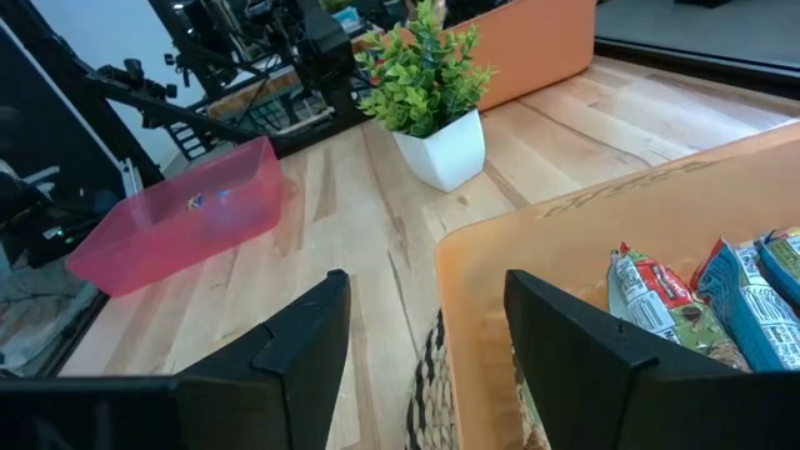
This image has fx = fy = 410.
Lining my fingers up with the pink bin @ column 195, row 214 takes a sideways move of 24.6 cm left.
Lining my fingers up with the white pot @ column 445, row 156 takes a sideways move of 3.4 cm right.
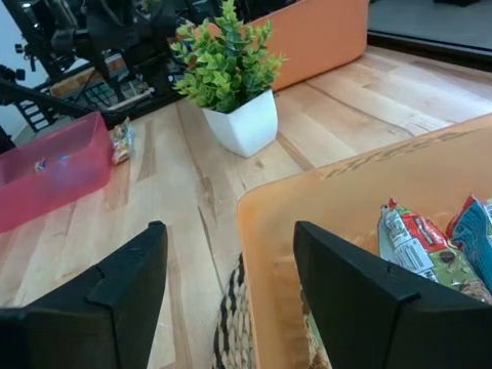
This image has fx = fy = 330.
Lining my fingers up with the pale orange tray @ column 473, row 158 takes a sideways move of 16.2 cm right.
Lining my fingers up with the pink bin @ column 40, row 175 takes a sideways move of 24.6 cm left.
